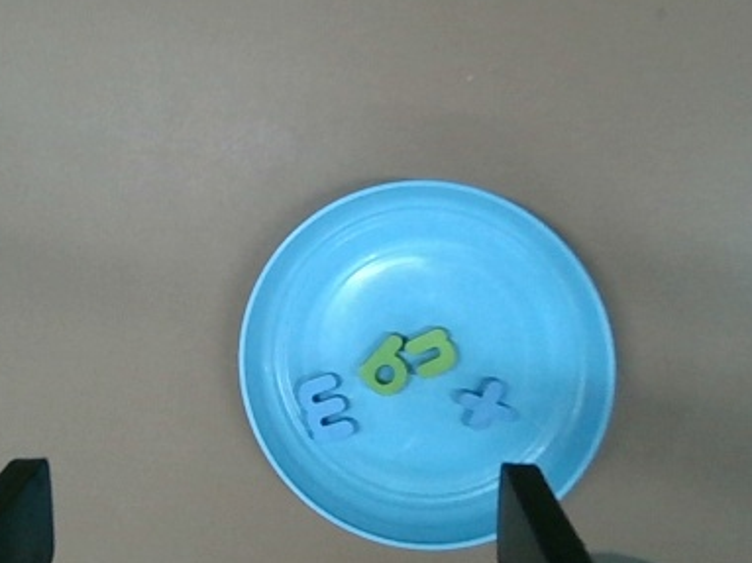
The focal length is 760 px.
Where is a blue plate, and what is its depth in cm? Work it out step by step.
Pixel: (427, 338)
Edge pixels: (269, 460), (580, 264)
Size in pixels = sqrt((580 - 269)^2 + (460 - 264)^2) = 368 px
Real size: about 19.9 cm
Distance = focal length * real size / size in pixels = 760 * 19.9 / 368 = 41.1 cm
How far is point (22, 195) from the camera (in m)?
0.469
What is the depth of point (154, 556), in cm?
46.2
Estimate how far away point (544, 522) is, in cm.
12.4
